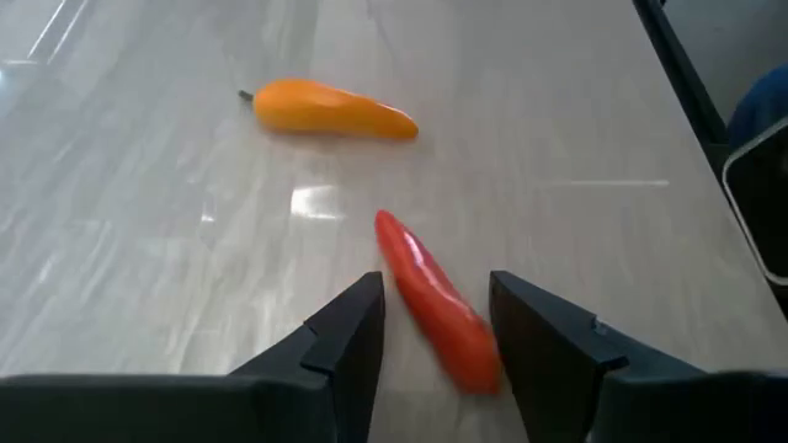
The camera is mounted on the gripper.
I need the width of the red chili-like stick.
1.2 centimetres
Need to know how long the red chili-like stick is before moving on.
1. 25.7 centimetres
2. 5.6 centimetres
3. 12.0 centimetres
2.
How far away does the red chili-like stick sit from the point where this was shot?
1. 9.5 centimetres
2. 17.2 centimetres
1.
